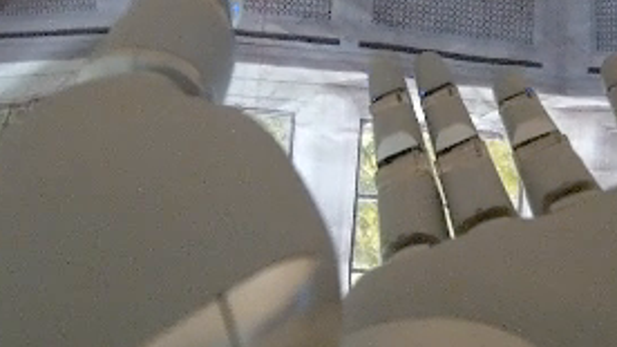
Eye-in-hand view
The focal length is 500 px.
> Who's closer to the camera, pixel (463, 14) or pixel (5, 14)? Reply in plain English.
Of pixel (5, 14) and pixel (463, 14), the one nearer the lens is pixel (463, 14).
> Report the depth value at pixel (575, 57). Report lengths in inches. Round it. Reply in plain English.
The estimated depth of pixel (575, 57) from the camera is 18 inches.
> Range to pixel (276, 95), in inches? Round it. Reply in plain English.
The range from the camera to pixel (276, 95) is 19 inches.
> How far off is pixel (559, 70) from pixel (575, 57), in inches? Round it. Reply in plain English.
The estimated distance from pixel (559, 70) to pixel (575, 57) is 1 inch.
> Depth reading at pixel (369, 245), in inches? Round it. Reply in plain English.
Pixel (369, 245) is at a depth of 20 inches.
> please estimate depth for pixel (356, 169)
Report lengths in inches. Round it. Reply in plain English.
The z-distance from the camera to pixel (356, 169) is 19 inches.
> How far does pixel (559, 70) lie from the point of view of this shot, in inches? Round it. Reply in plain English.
From where the picture was taken, pixel (559, 70) is about 18 inches away.
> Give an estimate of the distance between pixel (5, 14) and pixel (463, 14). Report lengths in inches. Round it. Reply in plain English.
Measured in 3D, the distance from pixel (5, 14) to pixel (463, 14) is 19 inches.
